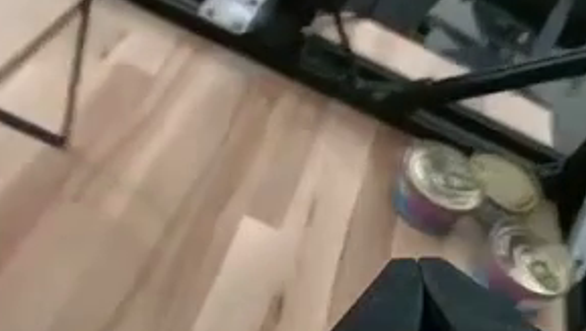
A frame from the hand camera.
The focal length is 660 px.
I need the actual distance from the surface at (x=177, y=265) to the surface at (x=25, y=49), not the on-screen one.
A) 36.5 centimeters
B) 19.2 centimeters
B)
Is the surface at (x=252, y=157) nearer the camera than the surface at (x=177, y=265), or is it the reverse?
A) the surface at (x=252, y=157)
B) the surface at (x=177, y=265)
B)
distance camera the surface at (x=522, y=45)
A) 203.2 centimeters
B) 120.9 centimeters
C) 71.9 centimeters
A)
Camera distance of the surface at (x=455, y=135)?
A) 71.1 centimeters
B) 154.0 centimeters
A)
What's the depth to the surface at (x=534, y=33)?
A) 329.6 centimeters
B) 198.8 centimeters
B)
